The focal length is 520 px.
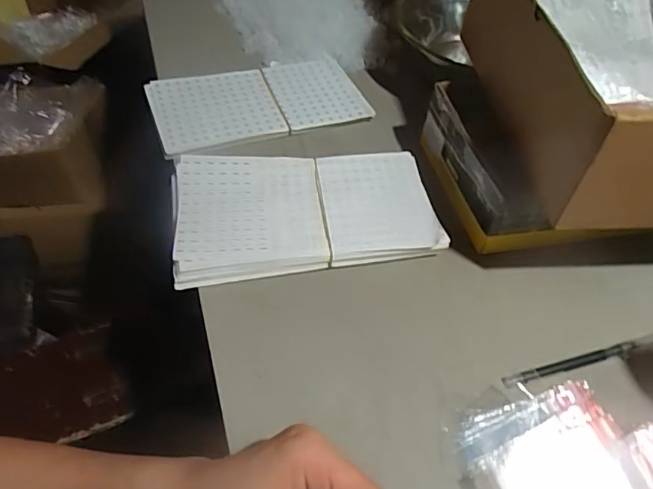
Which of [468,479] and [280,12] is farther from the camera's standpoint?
[280,12]

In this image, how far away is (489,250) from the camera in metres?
0.474

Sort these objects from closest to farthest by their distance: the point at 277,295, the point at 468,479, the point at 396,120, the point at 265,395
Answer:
the point at 468,479, the point at 265,395, the point at 277,295, the point at 396,120

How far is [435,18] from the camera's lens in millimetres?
770

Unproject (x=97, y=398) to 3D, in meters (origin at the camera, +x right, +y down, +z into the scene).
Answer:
(-0.303, 0.203, 0.671)

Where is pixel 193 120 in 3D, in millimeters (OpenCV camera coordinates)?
(-171, -159, 664)

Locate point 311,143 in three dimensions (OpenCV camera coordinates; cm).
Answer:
(-1.7, -11.7, 60.1)

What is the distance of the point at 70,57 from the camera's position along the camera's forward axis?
4.087ft

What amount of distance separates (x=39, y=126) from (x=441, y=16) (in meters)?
0.940

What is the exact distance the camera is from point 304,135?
59.5 cm

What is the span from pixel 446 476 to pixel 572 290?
0.205 m

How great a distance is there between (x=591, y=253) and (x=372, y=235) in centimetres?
21.0

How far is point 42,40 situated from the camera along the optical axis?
133.4cm

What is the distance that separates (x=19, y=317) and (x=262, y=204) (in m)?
0.496

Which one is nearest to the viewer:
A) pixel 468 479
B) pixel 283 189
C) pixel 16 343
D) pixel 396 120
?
pixel 468 479

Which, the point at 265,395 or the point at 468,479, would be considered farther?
the point at 265,395

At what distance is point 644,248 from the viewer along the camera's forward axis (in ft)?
1.625

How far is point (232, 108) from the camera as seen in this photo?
66.2 cm

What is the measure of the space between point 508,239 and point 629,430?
180mm

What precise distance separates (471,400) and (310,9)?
61.9 cm

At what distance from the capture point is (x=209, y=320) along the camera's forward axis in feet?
1.370

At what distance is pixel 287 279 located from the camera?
0.443 meters

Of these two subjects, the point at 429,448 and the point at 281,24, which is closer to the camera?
the point at 429,448
